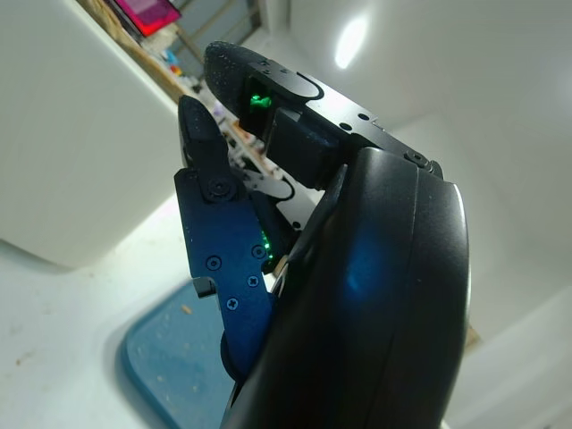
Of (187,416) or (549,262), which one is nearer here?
(187,416)

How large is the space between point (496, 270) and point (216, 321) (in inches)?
151.39

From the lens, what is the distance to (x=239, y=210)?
8.4cm

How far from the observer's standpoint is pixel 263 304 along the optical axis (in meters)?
0.072

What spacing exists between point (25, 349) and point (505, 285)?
13.378 ft

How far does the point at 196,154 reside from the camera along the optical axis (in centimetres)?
9.1

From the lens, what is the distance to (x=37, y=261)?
0.680ft

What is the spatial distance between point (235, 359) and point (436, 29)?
9.808ft

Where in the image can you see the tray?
(170,357)

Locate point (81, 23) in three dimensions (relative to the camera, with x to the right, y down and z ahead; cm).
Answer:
(-10.7, -10.3, 14.3)

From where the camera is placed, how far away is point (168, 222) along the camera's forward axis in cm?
40.6

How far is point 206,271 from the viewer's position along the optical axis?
7.6 centimetres

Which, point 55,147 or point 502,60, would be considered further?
point 502,60

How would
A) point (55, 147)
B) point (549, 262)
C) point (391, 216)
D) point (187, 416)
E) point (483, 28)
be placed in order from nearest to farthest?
point (391, 216) < point (55, 147) < point (187, 416) < point (483, 28) < point (549, 262)

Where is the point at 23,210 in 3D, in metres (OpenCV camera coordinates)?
(-0.178, -0.001, 0.185)

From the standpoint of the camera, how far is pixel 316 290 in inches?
2.31

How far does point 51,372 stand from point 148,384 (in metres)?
0.068

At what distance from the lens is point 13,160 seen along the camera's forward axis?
16.8cm
